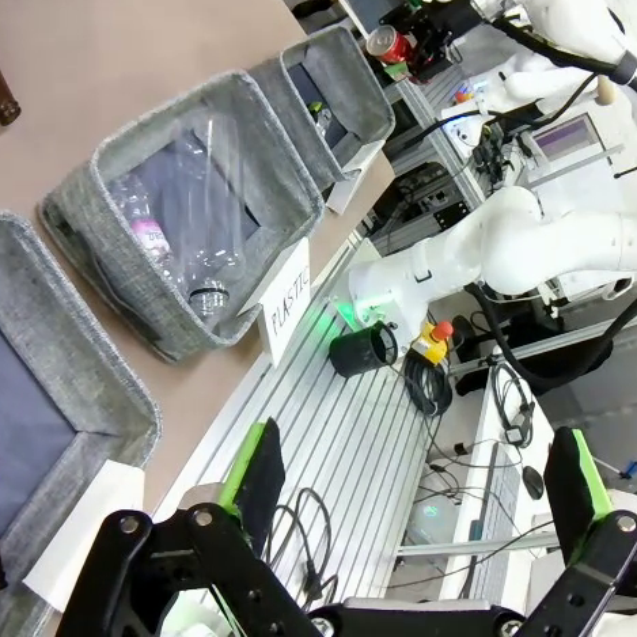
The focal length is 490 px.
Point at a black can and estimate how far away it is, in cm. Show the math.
Location: (359, 352)
Endpoints: (331, 362), (394, 340)
Size in pixels = sqrt((394 - 331)**2 + (362 - 340)**2) = 67 px
Real size ~ 12.5 cm
Depth = focal length * real size / size in pixels = 490 * 12.5 / 67 = 91.4 cm
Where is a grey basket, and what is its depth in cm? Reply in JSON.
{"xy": [80, 216], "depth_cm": 36.6}
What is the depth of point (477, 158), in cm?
219.9
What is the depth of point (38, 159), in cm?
39.6
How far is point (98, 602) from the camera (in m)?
0.070
